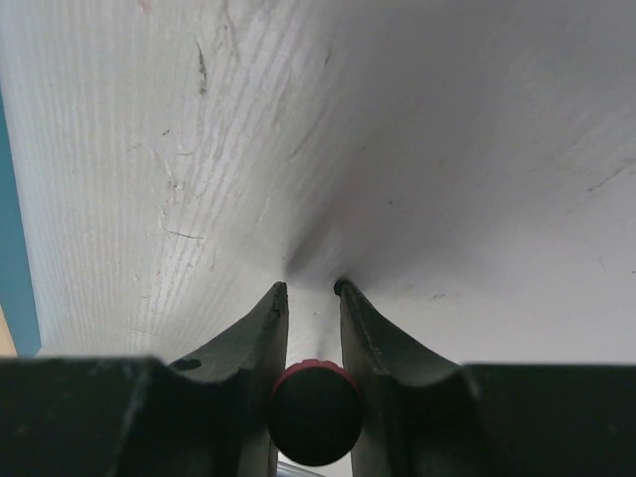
[request] how much further forward from fingertips to the blue strip
(Unit: cm)
[reply] 3.0
